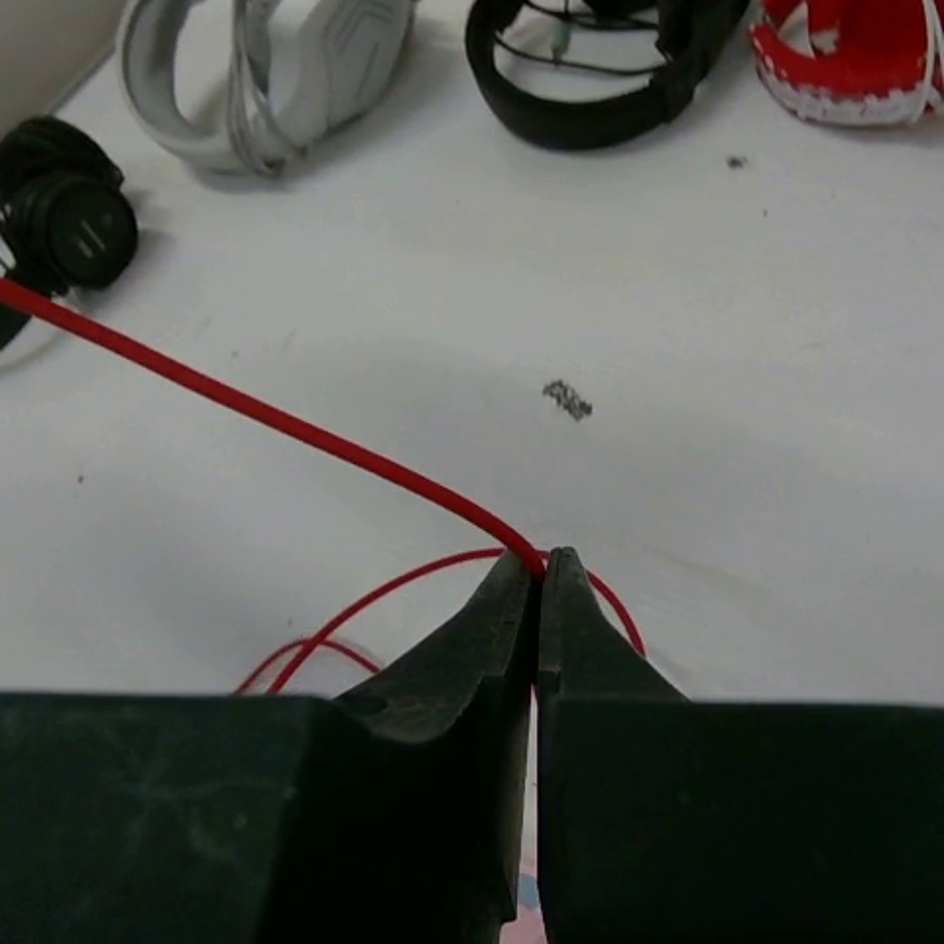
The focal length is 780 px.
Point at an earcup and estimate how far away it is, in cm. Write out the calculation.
Location: (71, 225)
Endpoints: (43, 268), (107, 183)
Size in pixels = sqrt((107 - 43)^2 + (268 - 183)^2) = 106 px
Actual size ≈ 6.6 cm
Depth = focal length * actual size / size in pixels = 780 * 6.6 / 106 = 48.6 cm
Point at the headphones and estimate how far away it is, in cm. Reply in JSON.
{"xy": [46, 185], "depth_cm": 45.0}
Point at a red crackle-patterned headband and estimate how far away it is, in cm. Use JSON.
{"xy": [889, 59], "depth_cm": 37.0}
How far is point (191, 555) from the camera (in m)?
0.37
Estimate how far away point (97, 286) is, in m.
0.49
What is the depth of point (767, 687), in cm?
28.1
